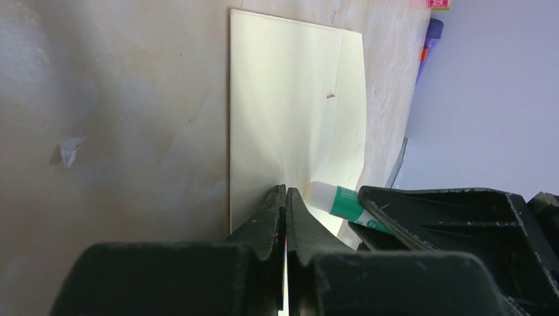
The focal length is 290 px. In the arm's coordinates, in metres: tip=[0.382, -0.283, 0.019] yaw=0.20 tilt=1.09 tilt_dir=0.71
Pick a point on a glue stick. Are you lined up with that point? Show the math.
Glue stick: at (332, 199)
Going straight down, the gripper lands at: (274, 191)
Error right in the picture ~ 0.034 m
Error up in the picture ~ -0.017 m
Picture right, in the arm's axes = (cos(yaw), sin(yaw)) = (cos(0.20), sin(0.20)) = (0.980, 0.199)
Picture up, in the arm's axes = (-sin(yaw), cos(yaw)) = (-0.199, 0.980)
Move = error right * picture right + error up * picture up = 0.034 * (0.980, 0.199) + (-0.017) * (-0.199, 0.980) = (0.037, -0.010) m
New position = tip + move = (0.382, -0.283) + (0.037, -0.010) = (0.419, -0.293) m
Distance to move = sqrt(0.037**2 + (-0.010)**2) = 0.038 m
Lined up (within 0.02 m)? 0.038 >= 0.02, so no
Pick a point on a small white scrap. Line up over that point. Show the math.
Small white scrap: at (70, 144)
Going straight down, the gripper lands at: (274, 191)
Error right in the picture ~ -0.086 m
Error up in the picture ~ 0.056 m
Picture right, in the arm's axes = (cos(yaw), sin(yaw)) = (cos(0.20), sin(0.20)) = (0.980, 0.199)
Picture up, in the arm's axes = (-sin(yaw), cos(yaw)) = (-0.199, 0.980)
Move = error right * picture right + error up * picture up = -0.086 * (0.980, 0.199) + 0.056 * (-0.199, 0.980) = (-0.095, 0.038) m
New position = tip + move = (0.382, -0.283) + (-0.095, 0.038) = (0.287, -0.245) m
Distance to move = sqrt((-0.095)**2 + 0.038**2) = 0.102 m
Lined up already (within 0.02 m)? 0.102 >= 0.02, so no
